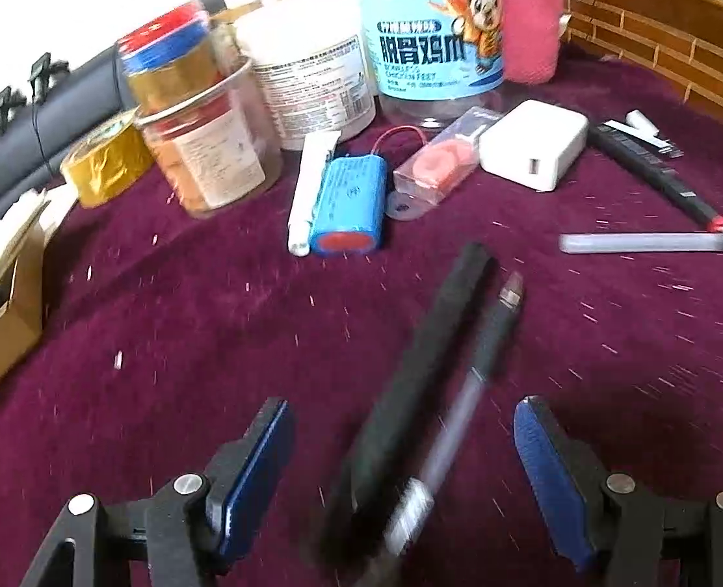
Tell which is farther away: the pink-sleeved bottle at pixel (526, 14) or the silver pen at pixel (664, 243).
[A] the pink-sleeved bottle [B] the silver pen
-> [A]
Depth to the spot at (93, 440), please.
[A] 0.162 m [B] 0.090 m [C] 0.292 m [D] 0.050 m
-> [A]
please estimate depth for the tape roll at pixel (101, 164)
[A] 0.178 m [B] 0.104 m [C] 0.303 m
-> [C]
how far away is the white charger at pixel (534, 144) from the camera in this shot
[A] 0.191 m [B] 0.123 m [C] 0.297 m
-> [A]
